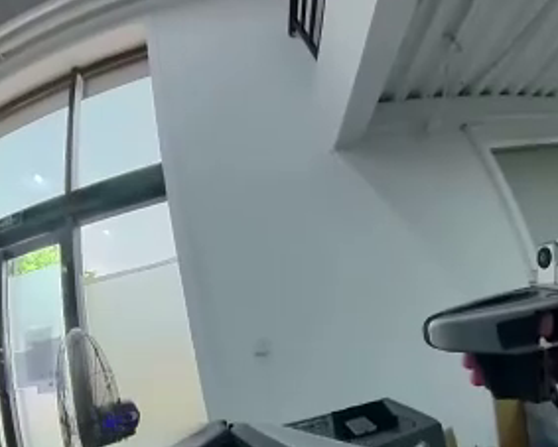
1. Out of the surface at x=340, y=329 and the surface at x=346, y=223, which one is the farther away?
The surface at x=346, y=223.
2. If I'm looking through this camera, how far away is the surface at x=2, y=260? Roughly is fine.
6 feet.
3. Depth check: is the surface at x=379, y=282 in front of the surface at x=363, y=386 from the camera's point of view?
No.
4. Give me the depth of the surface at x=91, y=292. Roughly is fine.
6 feet.
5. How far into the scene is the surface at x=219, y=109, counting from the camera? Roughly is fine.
7 feet.
